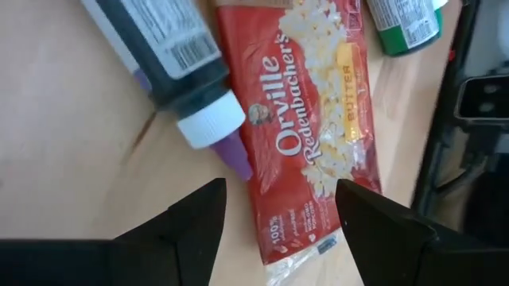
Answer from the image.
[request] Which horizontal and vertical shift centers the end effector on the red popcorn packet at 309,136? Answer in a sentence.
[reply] You'd go 2.1 cm to the right and 0.8 cm up.
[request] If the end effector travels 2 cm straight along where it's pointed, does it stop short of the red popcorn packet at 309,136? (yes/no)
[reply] yes
